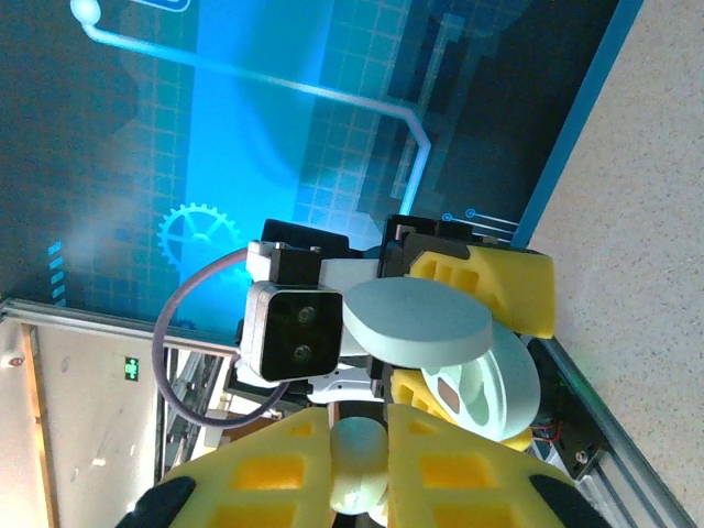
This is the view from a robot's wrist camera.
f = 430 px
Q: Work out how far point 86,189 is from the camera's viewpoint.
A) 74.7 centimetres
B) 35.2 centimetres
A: A)
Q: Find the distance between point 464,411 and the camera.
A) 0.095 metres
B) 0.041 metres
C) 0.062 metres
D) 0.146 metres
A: D)
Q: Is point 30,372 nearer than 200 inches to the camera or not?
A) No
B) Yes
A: B)
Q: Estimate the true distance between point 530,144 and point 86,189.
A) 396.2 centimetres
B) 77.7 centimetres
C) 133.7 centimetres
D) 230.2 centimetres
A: B)
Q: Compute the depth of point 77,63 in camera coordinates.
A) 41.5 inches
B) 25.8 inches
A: B)
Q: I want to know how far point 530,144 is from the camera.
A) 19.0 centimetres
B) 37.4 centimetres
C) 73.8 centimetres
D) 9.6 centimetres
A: C)
